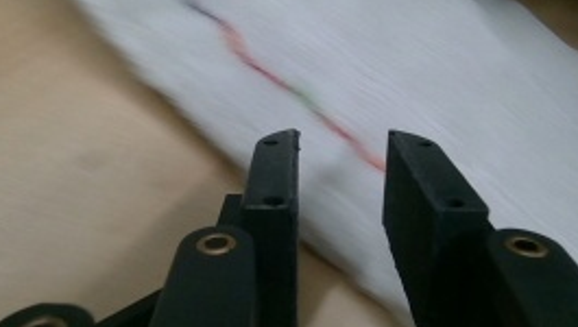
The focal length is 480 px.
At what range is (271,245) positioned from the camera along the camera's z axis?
3.21 inches

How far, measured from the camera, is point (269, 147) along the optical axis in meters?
0.105

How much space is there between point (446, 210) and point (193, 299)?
0.041 m

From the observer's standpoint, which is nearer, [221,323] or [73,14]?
[221,323]

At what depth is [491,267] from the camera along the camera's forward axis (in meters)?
0.068

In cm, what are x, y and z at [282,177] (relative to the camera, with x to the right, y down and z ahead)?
(-0.1, 0.3, 8.9)

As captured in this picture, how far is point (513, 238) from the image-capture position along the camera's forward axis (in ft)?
0.235

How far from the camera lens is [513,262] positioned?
0.218 ft

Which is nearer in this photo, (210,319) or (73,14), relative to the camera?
(210,319)

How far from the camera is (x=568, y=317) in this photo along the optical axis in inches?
2.25

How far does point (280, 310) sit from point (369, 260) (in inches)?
2.58

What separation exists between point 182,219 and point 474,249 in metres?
0.088

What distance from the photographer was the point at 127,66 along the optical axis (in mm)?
156

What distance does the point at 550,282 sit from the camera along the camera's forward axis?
0.062m

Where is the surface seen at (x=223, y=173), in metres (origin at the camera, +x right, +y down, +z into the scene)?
(-0.020, 0.003, 0.148)
